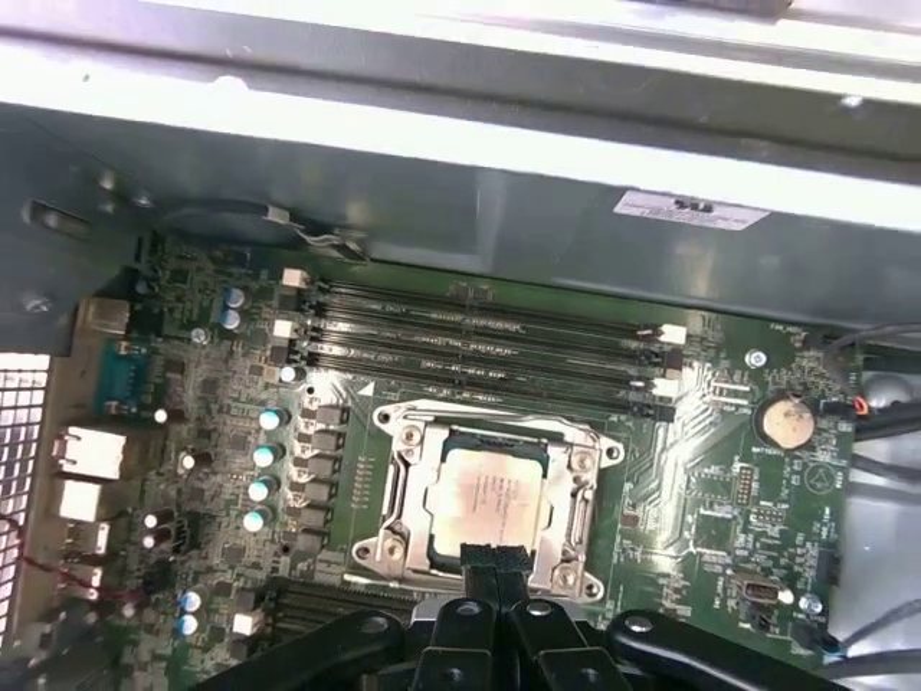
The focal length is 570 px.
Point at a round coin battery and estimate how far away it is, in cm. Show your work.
Pixel: (785, 421)
Endpoints: (764, 403), (806, 444)
Size in the image = √((806 − 764)² + (444 − 403)²) = 59 px
Physical size ≈ 2.3 cm
Distance from the camera = focal length × physical size ÷ size in the image = 570 × 2.3 ÷ 59 = 22.2 cm
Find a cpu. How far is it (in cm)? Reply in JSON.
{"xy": [490, 500], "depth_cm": 22.7}
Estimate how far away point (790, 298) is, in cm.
19.8
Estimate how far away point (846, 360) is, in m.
0.232
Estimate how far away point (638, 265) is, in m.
0.187
